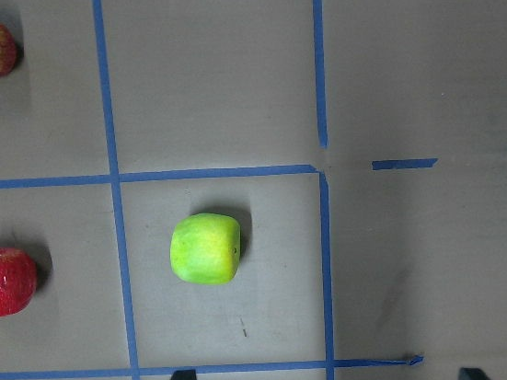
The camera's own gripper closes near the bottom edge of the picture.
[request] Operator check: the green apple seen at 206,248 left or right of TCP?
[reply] left
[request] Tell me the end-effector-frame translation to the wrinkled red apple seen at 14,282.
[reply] left 31.8 cm; down 4.0 cm; forward 29.6 cm
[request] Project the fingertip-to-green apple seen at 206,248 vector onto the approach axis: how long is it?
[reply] 27.3 cm
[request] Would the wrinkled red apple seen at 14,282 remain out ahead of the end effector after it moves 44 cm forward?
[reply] no
